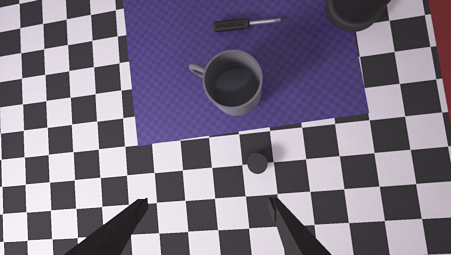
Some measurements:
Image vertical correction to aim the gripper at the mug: up
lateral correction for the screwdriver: right
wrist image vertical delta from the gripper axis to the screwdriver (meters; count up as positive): 0.18
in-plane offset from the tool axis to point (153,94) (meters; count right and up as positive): -0.12, 0.06
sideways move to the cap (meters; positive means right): 0.06
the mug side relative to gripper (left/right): right
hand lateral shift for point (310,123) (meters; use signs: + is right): 0.16
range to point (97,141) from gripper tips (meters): 0.39
